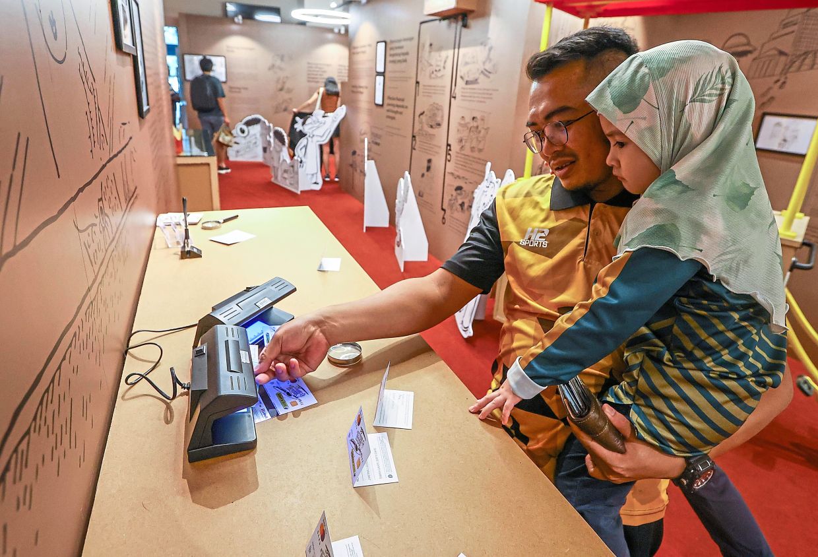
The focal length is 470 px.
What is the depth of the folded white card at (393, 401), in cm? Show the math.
Edges: (388, 364), (382, 427)
Physical size ≈ 14.3 cm
Size in pixels = √((388 − 382)² + (427 − 364)²) = 63 px
Distance = focal length × physical size ÷ size in pixels = 470 × 14.3 ÷ 63 = 106.7 cm
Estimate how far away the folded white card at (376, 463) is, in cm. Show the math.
Edges: (375, 432), (375, 485)
Physical size ≈ 10.1 cm
Size in pixels = 485 − 432 = 53 px
Distance = focal length × physical size ÷ size in pixels = 470 × 10.1 ÷ 53 = 89.6 cm
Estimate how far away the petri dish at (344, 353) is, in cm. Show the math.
Edges: (326, 355), (362, 355)
Physical size ≈ 9.5 cm
Size in pixels = 362 − 326 = 36 px
Distance = focal length × physical size ÷ size in pixels = 470 × 9.5 ÷ 36 = 124.0 cm
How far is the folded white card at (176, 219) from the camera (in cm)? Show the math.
Edges: (157, 219), (202, 217)
Physical size ≈ 22.3 cm
Size in pixels = √((202 − 157)² + (219 − 217)²) = 45 px
Distance = focal length × physical size ÷ size in pixels = 470 × 22.3 ÷ 45 = 232.9 cm
